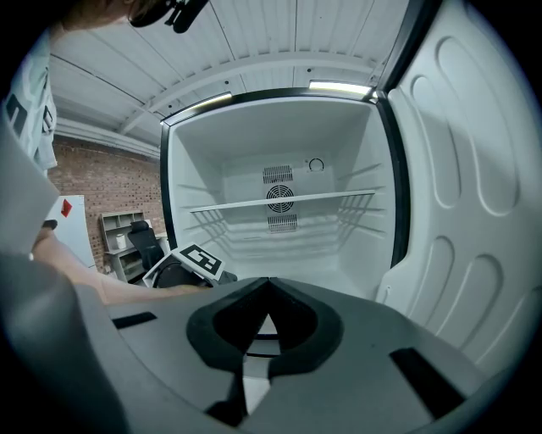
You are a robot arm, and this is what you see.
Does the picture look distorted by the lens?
Yes, it has a strong fisheye look with curved lines and dark corners.
Between the spot at pixel (341, 219) and the spot at pixel (153, 229), which is further from where the shot was taken? Reply in plain English.
When the spot at pixel (153, 229) and the spot at pixel (341, 219) are compared by camera distance, the farther is the spot at pixel (153, 229).
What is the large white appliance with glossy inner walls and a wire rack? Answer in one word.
Fridge
Could you estimate how far the fan vent at (280, 191) is from the camera, in cm? Reply in plain English.
The estimated depth of the fan vent at (280, 191) from the camera is 37.2 cm.
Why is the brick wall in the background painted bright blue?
It isn't blue; it's reddish-brown.
Check whether the distance from the camera to the spot at pixel (239, 231) exceeds 20 cm.
yes
